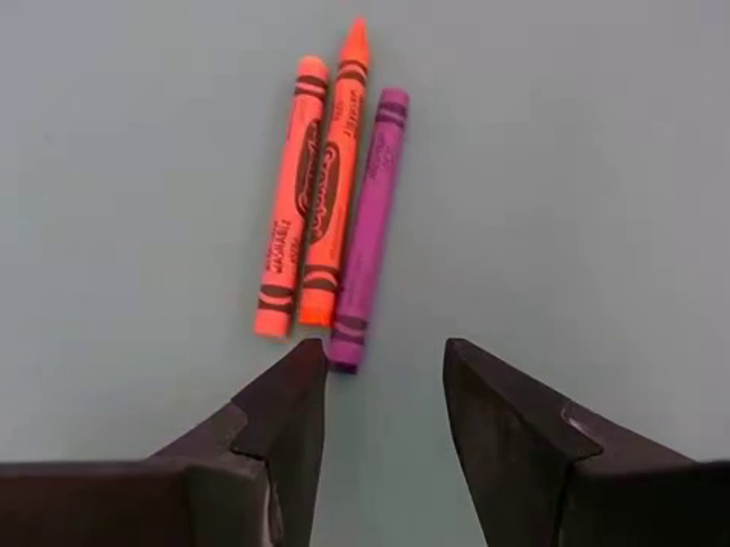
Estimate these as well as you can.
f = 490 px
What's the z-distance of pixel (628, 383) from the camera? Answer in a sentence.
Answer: The camera is separated from pixel (628, 383) by 5.1 in.
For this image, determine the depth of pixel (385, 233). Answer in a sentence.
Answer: Pixel (385, 233) is at a depth of 5.5 in.
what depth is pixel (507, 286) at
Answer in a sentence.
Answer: The camera is separated from pixel (507, 286) by 5.4 in.
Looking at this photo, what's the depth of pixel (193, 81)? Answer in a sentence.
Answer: Pixel (193, 81) has a depth from the camera of 5.9 in.
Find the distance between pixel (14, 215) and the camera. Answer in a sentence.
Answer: In camera coordinates, pixel (14, 215) has a depth of 5.3 in.
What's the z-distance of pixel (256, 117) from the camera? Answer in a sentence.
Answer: The scene depth at pixel (256, 117) is 5.8 in.
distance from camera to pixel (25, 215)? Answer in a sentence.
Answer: Pixel (25, 215) is at a depth of 5.4 in.
